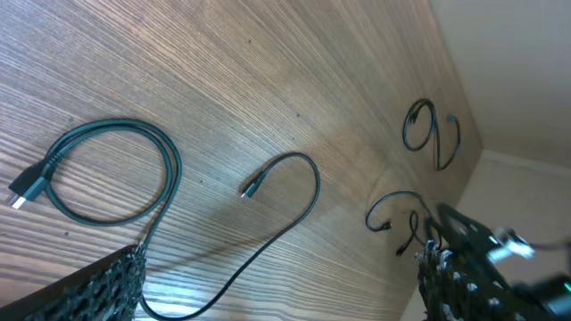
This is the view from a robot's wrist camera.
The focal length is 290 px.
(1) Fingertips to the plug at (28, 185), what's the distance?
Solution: Approx. 24.6 cm
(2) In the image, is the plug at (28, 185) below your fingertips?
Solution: No
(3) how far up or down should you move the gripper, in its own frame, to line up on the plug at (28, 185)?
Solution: Down 4.6 cm
